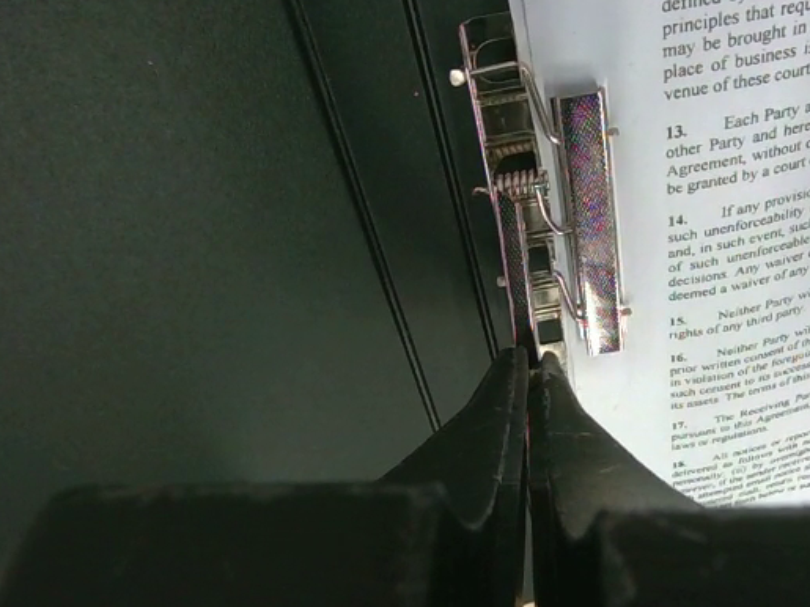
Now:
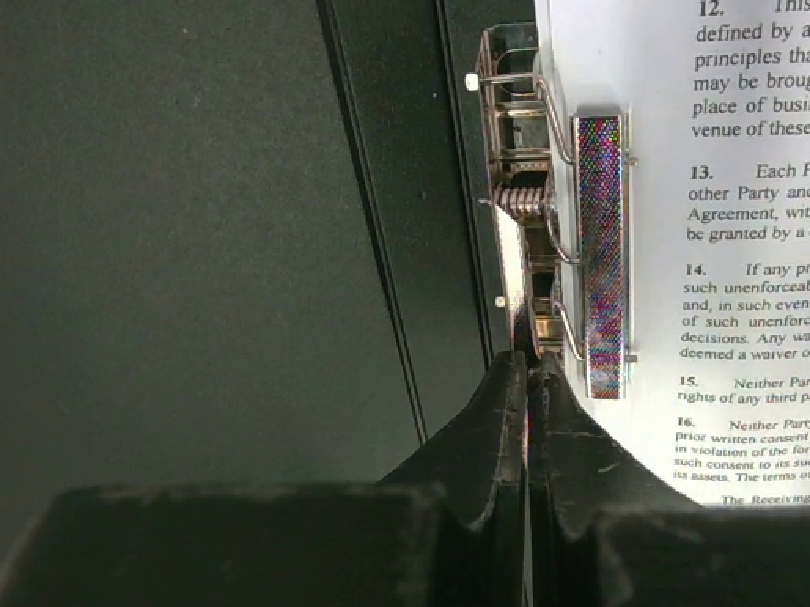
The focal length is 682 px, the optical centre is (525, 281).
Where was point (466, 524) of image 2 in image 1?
on the gripper
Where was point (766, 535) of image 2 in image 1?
on the gripper
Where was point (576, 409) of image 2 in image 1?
on the gripper
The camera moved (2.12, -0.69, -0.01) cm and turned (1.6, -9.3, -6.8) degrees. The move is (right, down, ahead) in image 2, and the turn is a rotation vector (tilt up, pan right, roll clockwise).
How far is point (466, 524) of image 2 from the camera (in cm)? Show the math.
Match in image 1: it moves with the camera, so can't triangulate
Depth ≈ 4.2 cm
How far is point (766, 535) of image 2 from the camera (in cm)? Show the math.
Match in image 1: it moves with the camera, so can't triangulate
Depth ≈ 3.2 cm
